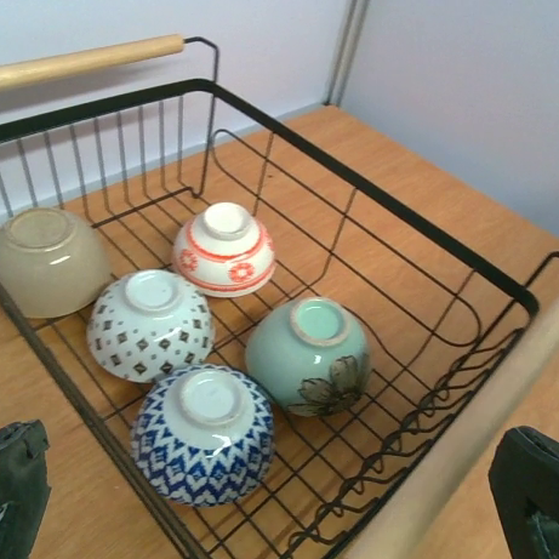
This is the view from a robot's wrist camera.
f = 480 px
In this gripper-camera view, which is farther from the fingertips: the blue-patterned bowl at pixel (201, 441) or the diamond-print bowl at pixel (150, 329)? the diamond-print bowl
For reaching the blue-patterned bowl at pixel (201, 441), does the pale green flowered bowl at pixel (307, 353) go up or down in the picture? down
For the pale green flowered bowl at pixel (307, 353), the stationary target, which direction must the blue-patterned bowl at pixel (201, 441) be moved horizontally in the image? right
